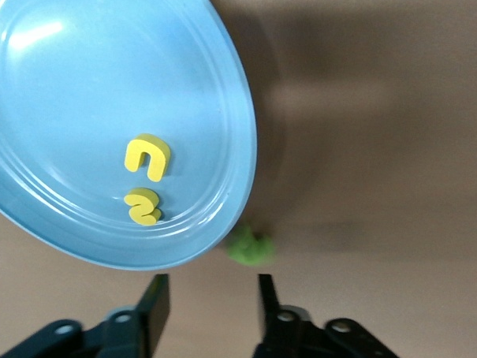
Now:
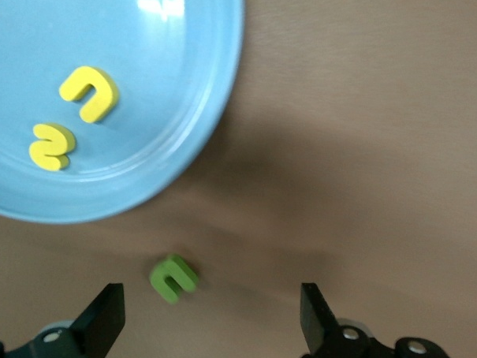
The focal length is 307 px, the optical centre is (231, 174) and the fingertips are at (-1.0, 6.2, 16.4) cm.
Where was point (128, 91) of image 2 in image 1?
[174, 141]
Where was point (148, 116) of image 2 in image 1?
[201, 153]
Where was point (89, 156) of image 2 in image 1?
[173, 202]
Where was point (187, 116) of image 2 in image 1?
[232, 141]
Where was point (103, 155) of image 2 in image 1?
[183, 197]
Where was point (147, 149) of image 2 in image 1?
[213, 181]
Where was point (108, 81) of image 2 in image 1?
[155, 144]
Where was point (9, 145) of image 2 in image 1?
[116, 215]
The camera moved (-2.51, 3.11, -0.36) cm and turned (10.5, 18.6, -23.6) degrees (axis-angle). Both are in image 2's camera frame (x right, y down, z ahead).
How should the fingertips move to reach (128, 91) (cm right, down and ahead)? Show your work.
Same point in image 1: (174, 141)
Lens distortion: small
Corrected for the turn = (174, 141) rotated by (-10.5, -18.6, 23.6) degrees = (73, 152)
Parallax in y = 152 - 91 = 61 px
Pixels from centre = 152 - 174 = -22 px
Depth = (focal length * move down - pixels from centre * move ahead) / parallax = (307 * 3.11 - (-22) * (-0.36)) / 61 = (954.77 - 7.92) / 61 = 946.85 / 61 = 15.5 cm
Right of the camera = (x - centre x) * depth / focal length = (128 - 231) * 15.5 / 307 = -5.2 cm
Down from the camera = (y - centre y) * depth / focal length = (91 - 174) * 15.5 / 307 = -4.2 cm
Offset = (right, down, depth) - fingertips = (-5.2, -4.2, 15.5) - (-1.0, 6.2, 16.4) = (-4.2, -10.4, -0.9) cm
Would closing now pinch that exact spot? no
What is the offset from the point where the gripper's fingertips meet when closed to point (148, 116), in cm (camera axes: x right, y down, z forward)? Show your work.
Same point in image 1: (201, 153)
Lens distortion: small
Corrected for the turn = (201, 153) rotated by (-10.5, -18.6, 23.6) degrees = (96, 176)
Parallax in y = 176 - 116 = 60 px
Pixels from centre = 176 - 174 = 2 px
Depth = (focal length * move down - pixels from centre * move ahead) / parallax = (307 * 3.11 - 2 * (-0.36)) / 60 = (954.77 - (-0.72)) / 60 = 955.49 / 60 = 15.9 cm
Right of the camera = (x - centre x) * depth / focal length = (148 - 231) * 15.9 / 307 = -4.3 cm
Down from the camera = (y - centre y) * depth / focal length = (116 - 174) * 15.9 / 307 = -3.0 cm
Offset = (right, down, depth) - fingertips = (-4.3, -3.0, 15.9) - (-1.0, 6.2, 16.4) = (-3.3, -9.2, -0.5) cm
Would closing now pinch that exact spot? no
